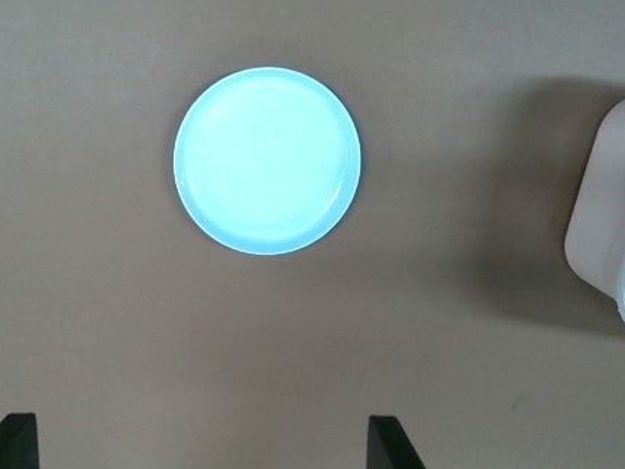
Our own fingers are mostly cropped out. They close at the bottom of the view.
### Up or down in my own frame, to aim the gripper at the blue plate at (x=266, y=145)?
up

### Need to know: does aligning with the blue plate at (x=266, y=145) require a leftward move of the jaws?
No

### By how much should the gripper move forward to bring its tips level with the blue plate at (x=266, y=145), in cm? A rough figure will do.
41

